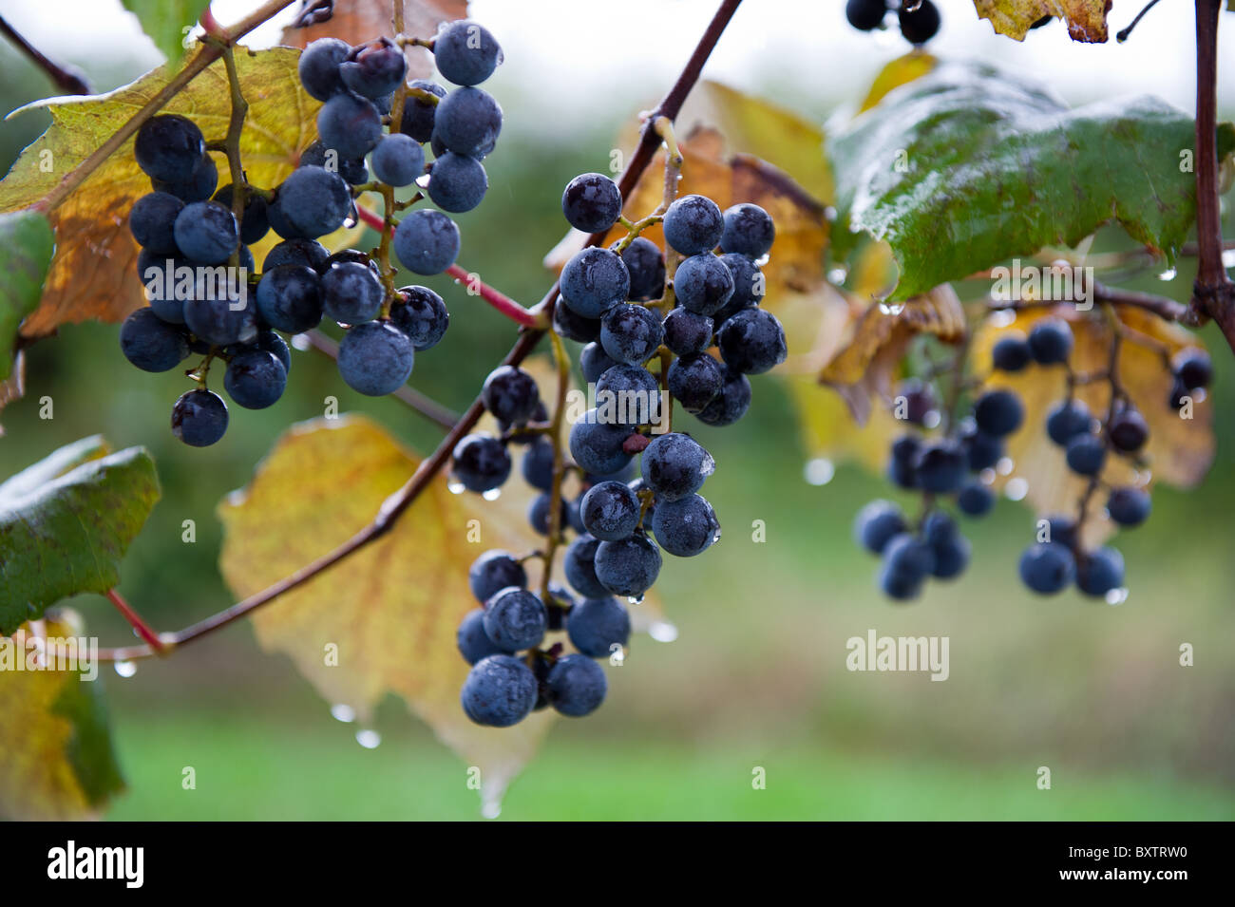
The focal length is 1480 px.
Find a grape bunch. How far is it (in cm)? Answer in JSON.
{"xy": [608, 444], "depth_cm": 29.4}
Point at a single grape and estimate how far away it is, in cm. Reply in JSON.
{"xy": [375, 358], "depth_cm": 28.3}
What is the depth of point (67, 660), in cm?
41.6
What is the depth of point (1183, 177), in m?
0.343
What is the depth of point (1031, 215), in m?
0.337
